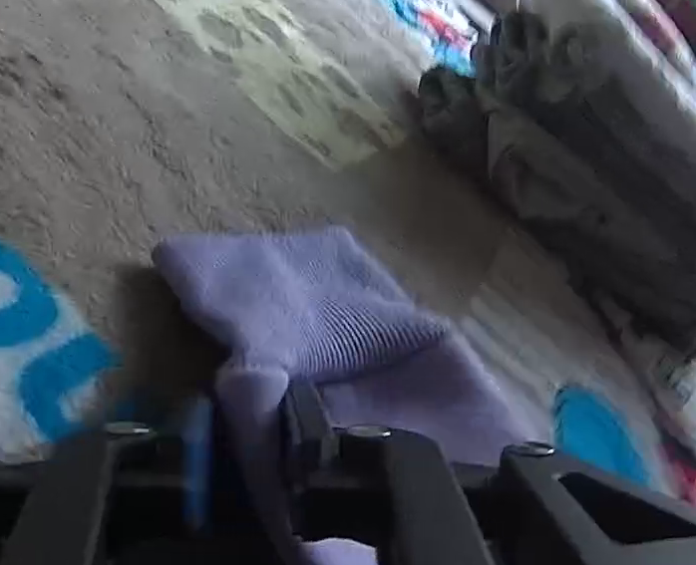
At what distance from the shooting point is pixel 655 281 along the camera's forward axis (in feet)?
1.482

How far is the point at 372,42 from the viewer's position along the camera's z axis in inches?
19.57

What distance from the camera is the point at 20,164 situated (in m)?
0.170

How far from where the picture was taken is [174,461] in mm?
99

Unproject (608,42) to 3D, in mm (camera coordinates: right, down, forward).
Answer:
(142, -124, 364)

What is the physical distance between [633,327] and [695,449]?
0.094m

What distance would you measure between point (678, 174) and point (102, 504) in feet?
1.377

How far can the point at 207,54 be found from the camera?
300mm

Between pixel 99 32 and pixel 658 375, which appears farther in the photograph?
pixel 658 375

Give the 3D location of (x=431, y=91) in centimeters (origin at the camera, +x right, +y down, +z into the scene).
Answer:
(5.6, -12.3, 47.0)

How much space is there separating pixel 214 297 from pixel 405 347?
0.180ft

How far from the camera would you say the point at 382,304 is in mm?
201

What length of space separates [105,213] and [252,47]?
184 mm

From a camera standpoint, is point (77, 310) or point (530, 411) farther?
point (530, 411)

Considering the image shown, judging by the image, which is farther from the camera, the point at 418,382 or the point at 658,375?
the point at 658,375

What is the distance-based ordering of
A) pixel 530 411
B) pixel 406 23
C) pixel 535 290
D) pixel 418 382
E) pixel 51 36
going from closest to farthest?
pixel 418 382, pixel 51 36, pixel 530 411, pixel 535 290, pixel 406 23

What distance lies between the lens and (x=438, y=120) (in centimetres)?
43.3

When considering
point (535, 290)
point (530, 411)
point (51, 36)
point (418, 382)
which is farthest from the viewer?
point (535, 290)

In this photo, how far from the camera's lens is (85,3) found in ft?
0.840

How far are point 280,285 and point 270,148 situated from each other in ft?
0.341

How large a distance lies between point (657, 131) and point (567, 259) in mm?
94

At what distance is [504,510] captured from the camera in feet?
0.303

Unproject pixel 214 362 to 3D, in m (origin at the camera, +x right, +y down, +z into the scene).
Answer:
(-0.031, 0.019, 0.170)
